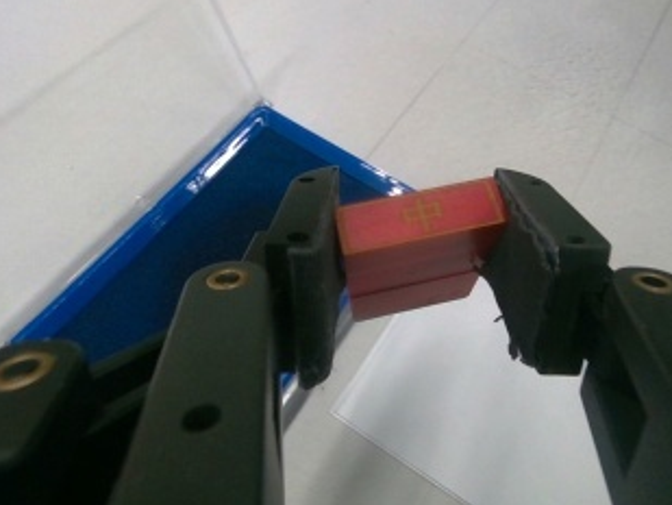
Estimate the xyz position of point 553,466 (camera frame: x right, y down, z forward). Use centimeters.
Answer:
(7.6, 7.5, 15.8)

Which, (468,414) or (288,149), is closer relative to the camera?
(468,414)

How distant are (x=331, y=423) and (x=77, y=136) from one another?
16.8cm

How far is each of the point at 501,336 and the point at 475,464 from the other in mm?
49

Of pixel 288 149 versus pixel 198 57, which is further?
pixel 198 57

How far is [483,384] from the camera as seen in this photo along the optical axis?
171 mm

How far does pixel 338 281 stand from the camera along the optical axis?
85mm

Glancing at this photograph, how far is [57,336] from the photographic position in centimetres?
16.5

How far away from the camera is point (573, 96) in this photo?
24.1 centimetres

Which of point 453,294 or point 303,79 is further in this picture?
point 303,79

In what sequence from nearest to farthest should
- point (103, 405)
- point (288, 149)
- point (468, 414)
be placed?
point (103, 405) < point (468, 414) < point (288, 149)

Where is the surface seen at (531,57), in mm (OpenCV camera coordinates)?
(110, -109, 254)

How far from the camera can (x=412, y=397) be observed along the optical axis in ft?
0.556

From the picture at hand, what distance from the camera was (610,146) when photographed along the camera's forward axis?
0.226m

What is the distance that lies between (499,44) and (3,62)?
252 millimetres

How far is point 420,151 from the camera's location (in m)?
0.221

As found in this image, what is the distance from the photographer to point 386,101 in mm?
235

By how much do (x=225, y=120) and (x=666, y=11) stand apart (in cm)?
28.2

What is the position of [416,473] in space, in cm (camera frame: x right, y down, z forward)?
(2.8, 7.5, 15.8)

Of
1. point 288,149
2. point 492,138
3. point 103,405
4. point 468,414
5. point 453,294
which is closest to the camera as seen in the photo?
point 103,405

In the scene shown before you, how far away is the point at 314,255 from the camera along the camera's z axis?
0.071 m

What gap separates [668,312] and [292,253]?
0.053 metres

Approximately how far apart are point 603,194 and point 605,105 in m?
0.061
